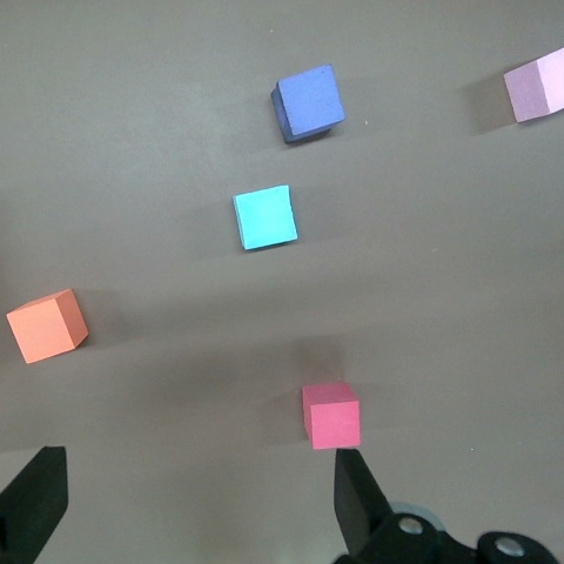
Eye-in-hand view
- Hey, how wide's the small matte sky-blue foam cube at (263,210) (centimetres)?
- 5.9 cm
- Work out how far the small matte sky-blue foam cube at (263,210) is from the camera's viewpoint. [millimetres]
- 498 mm
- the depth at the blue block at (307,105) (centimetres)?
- 47.5 cm
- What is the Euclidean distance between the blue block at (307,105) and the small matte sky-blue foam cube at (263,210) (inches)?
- 4.7 in
